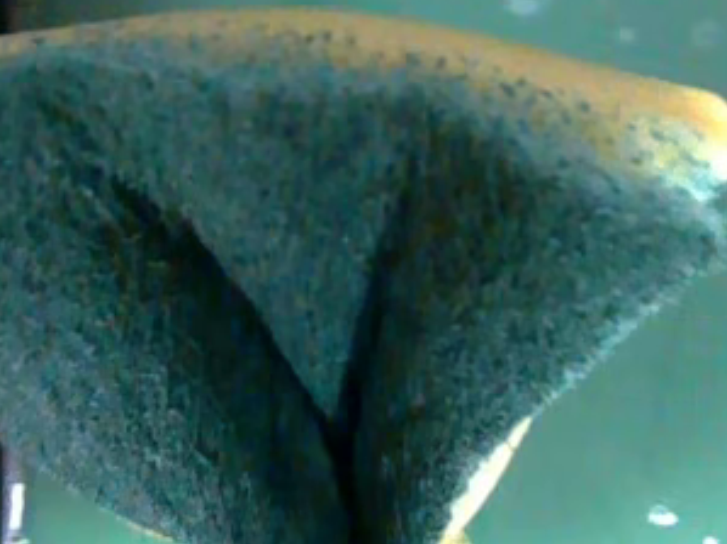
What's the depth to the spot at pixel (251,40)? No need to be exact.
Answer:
~66 mm
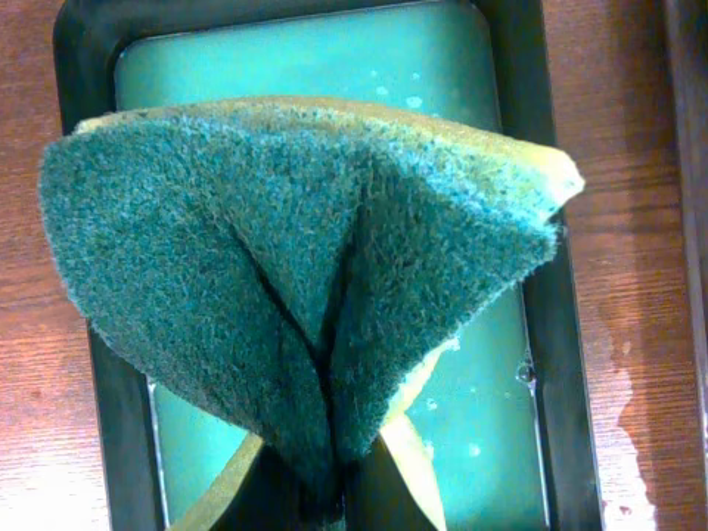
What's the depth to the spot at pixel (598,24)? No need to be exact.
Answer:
~228 mm
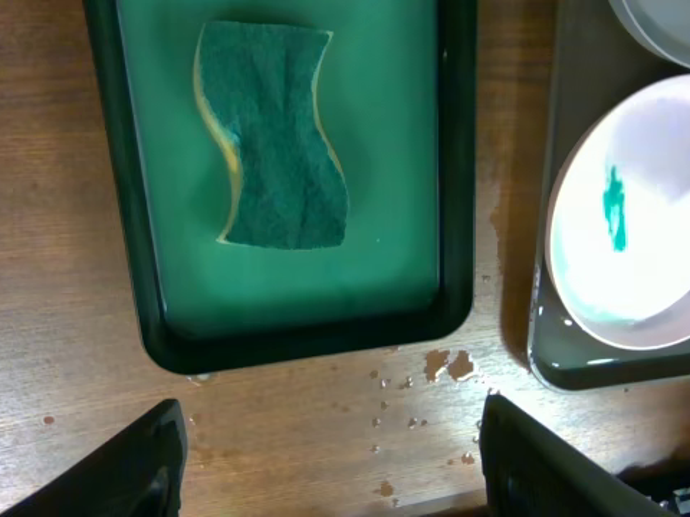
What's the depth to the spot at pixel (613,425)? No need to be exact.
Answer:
~382 mm
